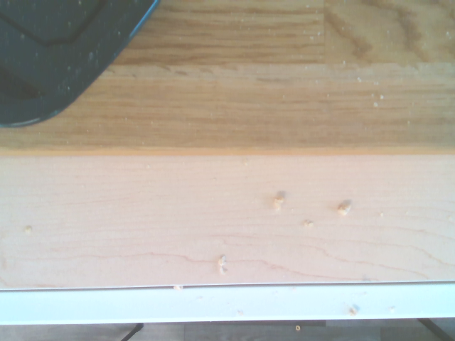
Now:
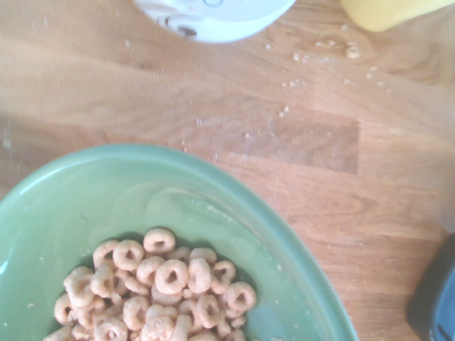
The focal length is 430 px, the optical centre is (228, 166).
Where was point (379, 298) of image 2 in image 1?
out of view
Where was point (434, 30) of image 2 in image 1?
out of view
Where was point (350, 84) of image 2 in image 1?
out of view
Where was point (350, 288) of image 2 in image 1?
out of view
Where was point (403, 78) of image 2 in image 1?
out of view
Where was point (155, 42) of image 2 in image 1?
out of view
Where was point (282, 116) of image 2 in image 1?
out of view
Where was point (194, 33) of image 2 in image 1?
out of view
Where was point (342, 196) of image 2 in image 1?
out of view
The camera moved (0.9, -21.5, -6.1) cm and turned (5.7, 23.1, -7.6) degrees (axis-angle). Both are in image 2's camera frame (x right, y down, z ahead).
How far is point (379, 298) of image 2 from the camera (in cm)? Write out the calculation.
Match in image 1: out of view, so can't triangulate
Depth by eye: about 36.6 cm
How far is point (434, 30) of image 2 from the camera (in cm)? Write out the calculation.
Match in image 1: out of view, so can't triangulate
Depth by eye: about 42.9 cm
